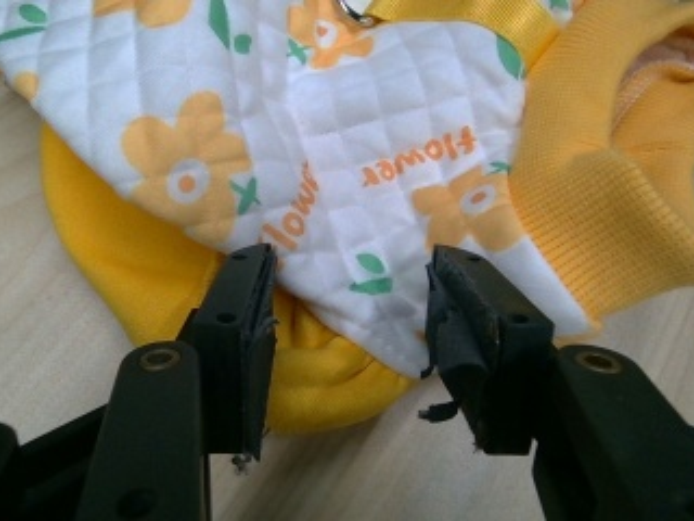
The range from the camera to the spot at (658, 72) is 5.9 inches.
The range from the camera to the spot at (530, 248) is 3.9 inches.
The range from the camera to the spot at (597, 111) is 4.2 inches.
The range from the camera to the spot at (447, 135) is 4.9 inches.
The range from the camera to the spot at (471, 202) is 4.1 inches.
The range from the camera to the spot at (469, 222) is 4.1 inches.
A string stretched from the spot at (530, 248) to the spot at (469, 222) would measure 0.5 inches.
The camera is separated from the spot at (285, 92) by 4.5 inches.
